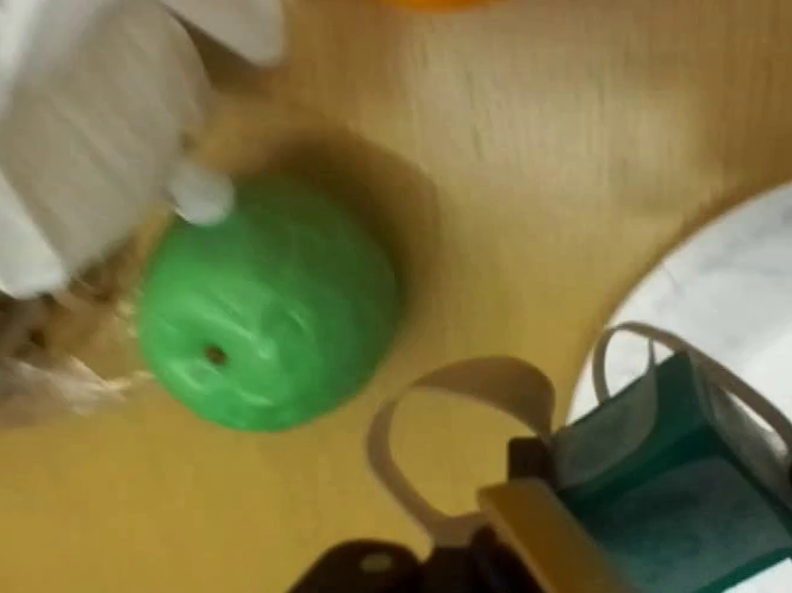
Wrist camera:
### If you edit the photo so the green block at (675,493) and the green fruit at (273,303) trade places, would the green fruit at (273,303) then be on the left or right of the green block at (675,493)? Return JSON.
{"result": "right"}

### If the camera may only move in a straight line, which of the green block at (675,493) or the green fruit at (273,303) is the longer trip to bump? Return JSON.
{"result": "the green fruit"}

### If the photo is rotated 180 degrees, on which side of the green fruit at (273,303) does the green block at (675,493) appear, left or right? Return JSON.
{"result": "left"}

### For the green fruit at (273,303) and the green block at (675,493) to be equally far from the camera by moving only the green fruit at (273,303), should the green fruit at (273,303) go away from the camera or toward the camera? Return JSON.
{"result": "toward the camera"}

### Which of the green fruit at (273,303) or the green block at (675,493) would a wiper moving upward from the image's bottom border reach sooner? Return JSON.
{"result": "the green block"}

